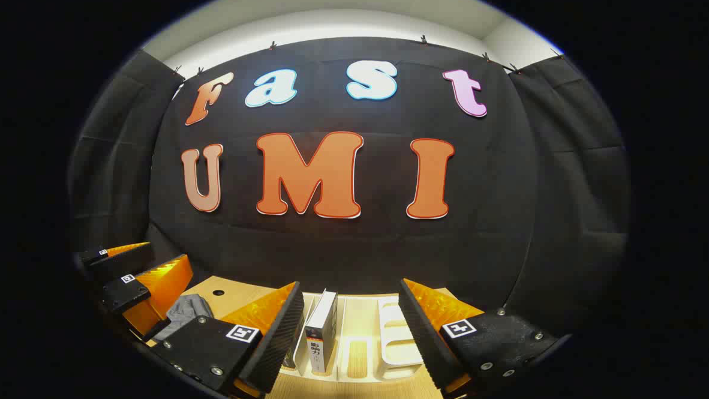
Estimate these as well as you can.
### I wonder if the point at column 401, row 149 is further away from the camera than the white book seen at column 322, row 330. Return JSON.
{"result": true}

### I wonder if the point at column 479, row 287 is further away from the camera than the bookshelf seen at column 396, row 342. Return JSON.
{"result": true}

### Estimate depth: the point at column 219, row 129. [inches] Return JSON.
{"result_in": 24.5}

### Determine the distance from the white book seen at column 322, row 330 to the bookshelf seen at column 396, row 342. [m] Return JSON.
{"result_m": 0.176}

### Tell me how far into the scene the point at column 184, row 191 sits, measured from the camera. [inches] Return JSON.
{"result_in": 25.5}

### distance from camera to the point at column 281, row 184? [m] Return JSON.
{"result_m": 0.647}

